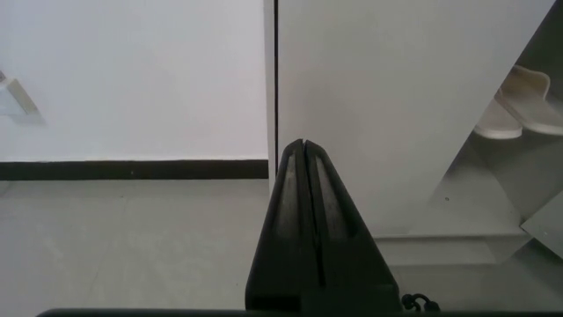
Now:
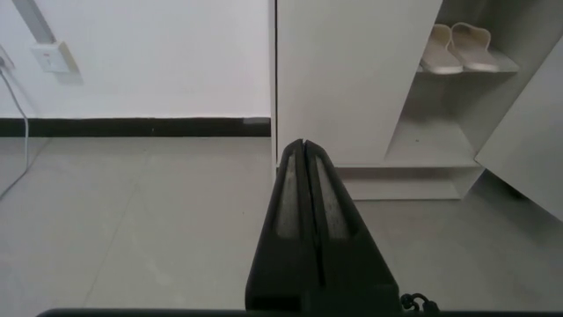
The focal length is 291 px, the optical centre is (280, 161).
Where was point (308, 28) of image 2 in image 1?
[322, 96]
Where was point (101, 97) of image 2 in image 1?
[69, 139]
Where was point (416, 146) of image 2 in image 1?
[446, 207]
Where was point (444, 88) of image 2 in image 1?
hidden
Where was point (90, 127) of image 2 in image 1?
[58, 170]
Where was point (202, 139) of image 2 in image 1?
[190, 184]
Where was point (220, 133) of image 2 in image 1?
[210, 176]
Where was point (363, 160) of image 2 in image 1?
[385, 232]
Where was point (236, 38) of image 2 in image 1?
[226, 74]
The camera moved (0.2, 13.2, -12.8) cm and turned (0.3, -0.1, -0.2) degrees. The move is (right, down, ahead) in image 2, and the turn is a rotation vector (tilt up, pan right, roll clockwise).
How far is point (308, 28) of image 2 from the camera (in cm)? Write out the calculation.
In image 1: (322, 96)
Lens distortion: small
Without the rotation = (322, 96) rotated by (-0.3, 0.1, 0.2) degrees = (323, 98)
Shift in y = 98 - 28 = 70 px
Pixels from centre = 98 - 161 = -63 px
Depth = (focal length * move down - pixels from centre * move ahead) / shift = (291 * 13.2 - (-63) * (-12.8)) / 70 = (3841.2 - 806.4) / 70 = 3034.8 / 70 = 43.4 cm
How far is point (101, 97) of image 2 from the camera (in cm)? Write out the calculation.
In image 1: (69, 139)
Lens distortion: small
Without the rotation = (69, 139) rotated by (-0.3, 0.1, 0.2) degrees = (70, 140)
Shift in y = 140 - 97 = 43 px
Pixels from centre = 140 - 161 = -21 px
Depth = (focal length * move down - pixels from centre * move ahead) / shift = (291 * 13.2 - (-21) * (-12.8)) / 43 = (3841.2 - 268.8) / 43 = 3572.4 / 43 = 83.1 cm
